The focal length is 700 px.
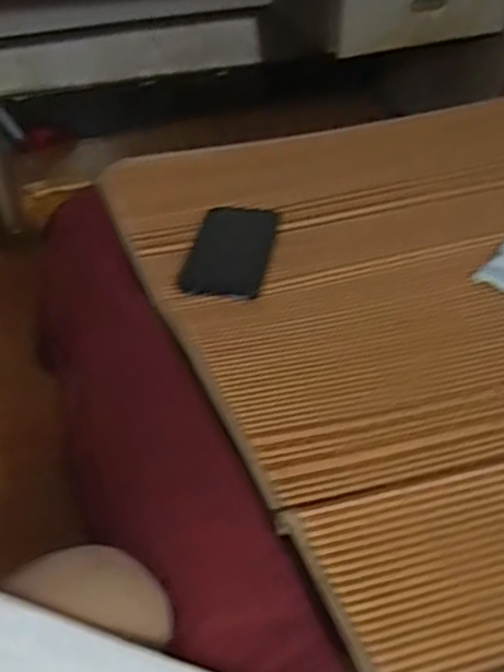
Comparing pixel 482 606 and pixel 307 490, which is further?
pixel 307 490

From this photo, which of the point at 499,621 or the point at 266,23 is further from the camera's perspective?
the point at 266,23

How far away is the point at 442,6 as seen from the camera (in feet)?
4.949

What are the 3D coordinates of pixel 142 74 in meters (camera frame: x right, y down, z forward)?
(-0.296, -0.699, 1.939)

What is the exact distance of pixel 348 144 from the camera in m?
0.891

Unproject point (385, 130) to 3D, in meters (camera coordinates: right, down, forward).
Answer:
(0.167, -0.257, 0.923)

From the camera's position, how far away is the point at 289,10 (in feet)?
5.840

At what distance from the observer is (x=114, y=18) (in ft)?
5.535

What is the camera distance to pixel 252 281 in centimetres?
68.9

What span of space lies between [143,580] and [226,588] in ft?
0.177

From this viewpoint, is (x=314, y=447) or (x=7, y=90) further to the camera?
(x=7, y=90)

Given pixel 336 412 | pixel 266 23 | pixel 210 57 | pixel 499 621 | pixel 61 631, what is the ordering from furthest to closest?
pixel 210 57 > pixel 266 23 > pixel 336 412 > pixel 499 621 > pixel 61 631

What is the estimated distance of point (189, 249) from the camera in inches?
28.99

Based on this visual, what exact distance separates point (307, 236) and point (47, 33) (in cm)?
121.8

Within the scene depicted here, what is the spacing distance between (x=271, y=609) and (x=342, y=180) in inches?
21.38

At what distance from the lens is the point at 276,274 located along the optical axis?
0.698 metres

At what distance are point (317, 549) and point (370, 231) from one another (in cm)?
42.1

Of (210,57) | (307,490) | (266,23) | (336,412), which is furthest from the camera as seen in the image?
(210,57)

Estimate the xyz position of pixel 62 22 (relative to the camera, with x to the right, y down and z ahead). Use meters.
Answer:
(-0.435, -0.715, 1.650)

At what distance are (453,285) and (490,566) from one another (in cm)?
30.5

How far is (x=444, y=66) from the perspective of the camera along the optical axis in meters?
1.658

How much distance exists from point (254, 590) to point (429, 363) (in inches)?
10.22

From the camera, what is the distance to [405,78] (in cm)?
170.0
